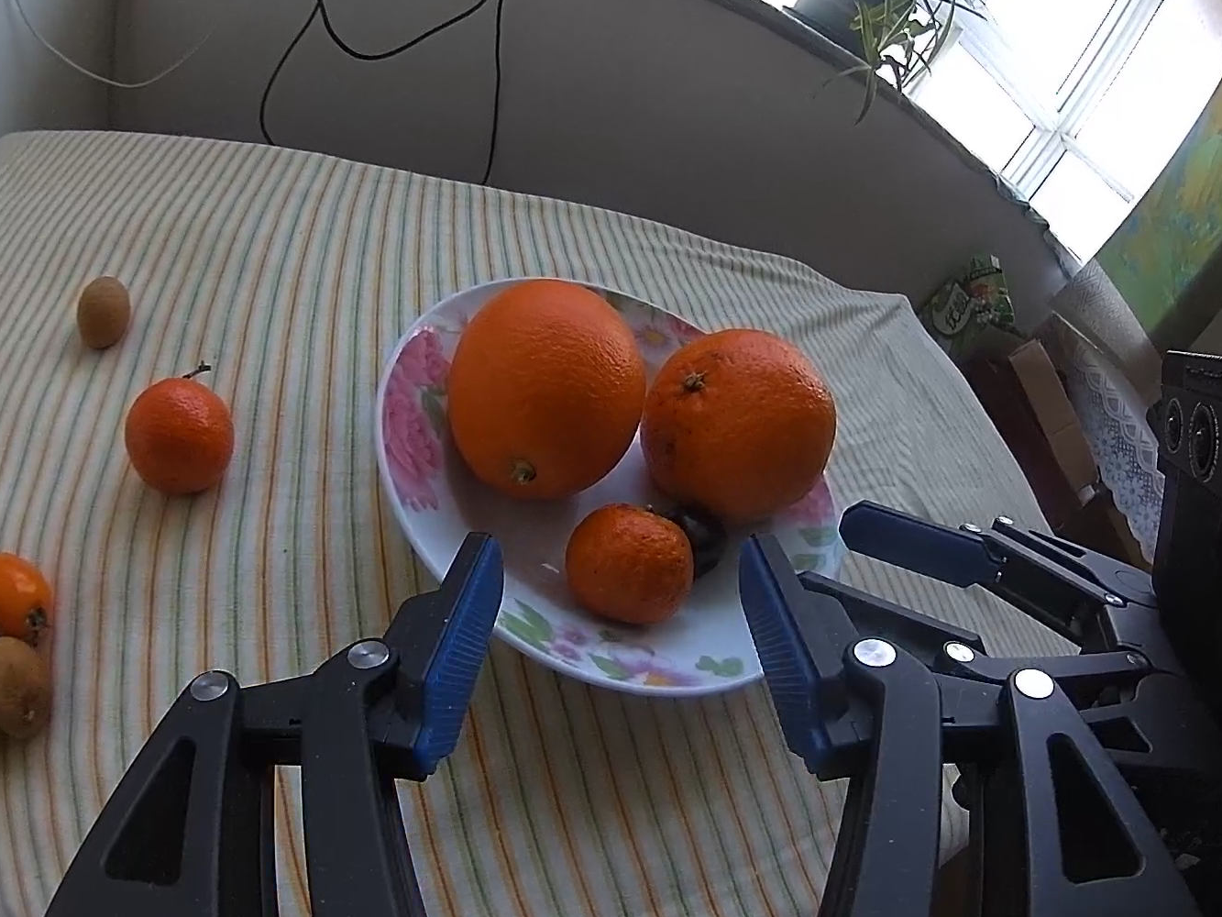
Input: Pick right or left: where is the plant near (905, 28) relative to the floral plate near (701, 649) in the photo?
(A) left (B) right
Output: B
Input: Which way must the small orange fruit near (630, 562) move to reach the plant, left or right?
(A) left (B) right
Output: B
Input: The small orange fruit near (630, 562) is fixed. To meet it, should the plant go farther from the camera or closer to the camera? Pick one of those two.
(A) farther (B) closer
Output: B
